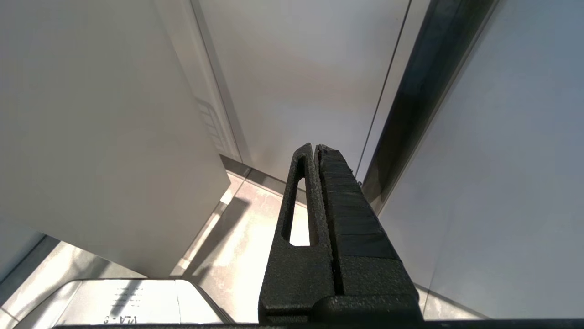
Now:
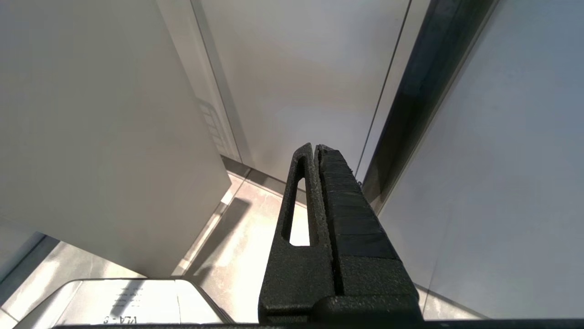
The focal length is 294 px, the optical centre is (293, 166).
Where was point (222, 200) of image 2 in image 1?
[222, 199]
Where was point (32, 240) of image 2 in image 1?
[33, 239]
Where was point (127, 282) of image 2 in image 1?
[127, 282]
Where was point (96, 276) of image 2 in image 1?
[96, 276]
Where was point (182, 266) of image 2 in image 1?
[182, 265]
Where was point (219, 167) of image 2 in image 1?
[218, 167]
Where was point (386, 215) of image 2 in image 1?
[386, 215]
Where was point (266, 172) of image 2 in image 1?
[265, 171]
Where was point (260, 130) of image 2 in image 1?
[260, 130]
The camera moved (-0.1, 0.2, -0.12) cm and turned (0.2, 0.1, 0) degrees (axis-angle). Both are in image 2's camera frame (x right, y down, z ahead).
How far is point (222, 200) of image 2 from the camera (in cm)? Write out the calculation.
Same point in image 1: (222, 199)
Lens distortion: small
With the camera's turn undone = (222, 199) rotated by (-0.2, -0.1, 0) degrees = (221, 200)
Shift in x = 221 - 222 = -1 px, too small to triangulate
Depth by eye: about 83.0 cm
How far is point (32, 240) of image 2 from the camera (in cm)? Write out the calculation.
Same point in image 1: (33, 239)
Lens distortion: small
With the camera's turn undone = (33, 239) rotated by (-0.2, -0.1, 0) degrees = (32, 240)
Shift in x = 32 - 32 = 0 px, too small to triangulate
Depth by eye: about 73.1 cm
